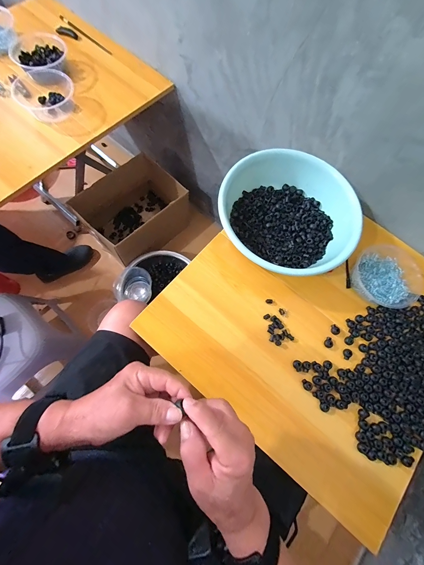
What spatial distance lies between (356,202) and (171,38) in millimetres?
649

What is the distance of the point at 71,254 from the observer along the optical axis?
1030 mm

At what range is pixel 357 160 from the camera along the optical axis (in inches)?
22.06

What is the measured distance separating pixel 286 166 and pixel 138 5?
613 millimetres

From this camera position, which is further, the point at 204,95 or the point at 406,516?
the point at 406,516

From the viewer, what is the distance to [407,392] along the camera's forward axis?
19.61 inches

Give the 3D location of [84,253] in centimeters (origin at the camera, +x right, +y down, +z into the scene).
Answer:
(-55.5, -12.3, 105.8)

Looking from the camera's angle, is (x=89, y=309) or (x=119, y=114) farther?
(x=89, y=309)

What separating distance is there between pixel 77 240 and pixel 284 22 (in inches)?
40.45

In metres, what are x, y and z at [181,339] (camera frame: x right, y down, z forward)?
(-0.062, 0.118, 0.499)

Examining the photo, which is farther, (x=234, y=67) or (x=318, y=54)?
(x=234, y=67)

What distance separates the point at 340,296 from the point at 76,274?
1026mm

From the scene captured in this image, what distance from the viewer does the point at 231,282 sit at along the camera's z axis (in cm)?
55.7

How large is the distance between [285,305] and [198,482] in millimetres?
377

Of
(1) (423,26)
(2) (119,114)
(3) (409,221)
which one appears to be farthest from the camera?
(2) (119,114)

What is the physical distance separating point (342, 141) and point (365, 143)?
0.163ft

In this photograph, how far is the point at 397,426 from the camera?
0.478m

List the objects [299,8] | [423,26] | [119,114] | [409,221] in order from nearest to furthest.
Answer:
1. [423,26]
2. [299,8]
3. [409,221]
4. [119,114]

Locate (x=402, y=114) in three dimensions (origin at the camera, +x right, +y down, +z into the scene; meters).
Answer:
(0.348, -0.305, 0.447)

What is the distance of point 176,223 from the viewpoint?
3.642 feet

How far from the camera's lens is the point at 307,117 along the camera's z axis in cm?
56.8

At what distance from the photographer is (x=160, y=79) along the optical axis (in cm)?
75.0

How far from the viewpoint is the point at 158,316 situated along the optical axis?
507 mm
